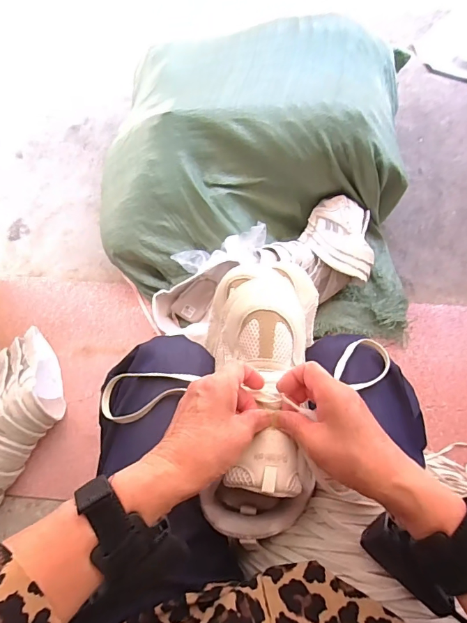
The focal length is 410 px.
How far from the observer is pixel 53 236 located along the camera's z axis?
1089mm

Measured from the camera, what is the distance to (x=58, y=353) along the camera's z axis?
918mm

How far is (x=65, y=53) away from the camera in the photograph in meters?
1.649

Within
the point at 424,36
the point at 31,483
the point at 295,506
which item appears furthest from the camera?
the point at 424,36

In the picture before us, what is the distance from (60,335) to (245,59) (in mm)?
734

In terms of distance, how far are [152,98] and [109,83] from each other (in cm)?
69.4

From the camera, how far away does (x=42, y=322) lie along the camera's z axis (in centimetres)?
94.3

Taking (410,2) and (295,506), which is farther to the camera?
(410,2)

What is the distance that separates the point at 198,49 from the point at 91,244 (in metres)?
0.532

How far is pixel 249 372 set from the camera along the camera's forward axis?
14.12 inches

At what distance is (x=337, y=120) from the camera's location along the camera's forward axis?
0.849m

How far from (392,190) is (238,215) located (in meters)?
0.361

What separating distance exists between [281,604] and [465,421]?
2.354 feet

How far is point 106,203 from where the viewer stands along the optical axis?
89.3 cm

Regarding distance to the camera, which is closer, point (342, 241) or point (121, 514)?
point (121, 514)

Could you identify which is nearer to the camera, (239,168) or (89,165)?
(239,168)

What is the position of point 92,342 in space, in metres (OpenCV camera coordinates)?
(-0.324, 0.071, 0.939)

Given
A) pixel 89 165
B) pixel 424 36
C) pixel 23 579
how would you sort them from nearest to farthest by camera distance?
pixel 23 579
pixel 89 165
pixel 424 36

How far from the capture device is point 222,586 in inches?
13.49

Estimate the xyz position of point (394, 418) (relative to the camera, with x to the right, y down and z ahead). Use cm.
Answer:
(16.1, 10.7, 41.0)

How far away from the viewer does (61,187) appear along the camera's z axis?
3.822 ft

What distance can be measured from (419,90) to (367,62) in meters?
0.610

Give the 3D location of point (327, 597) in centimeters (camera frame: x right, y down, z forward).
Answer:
(7.3, 22.4, 32.0)
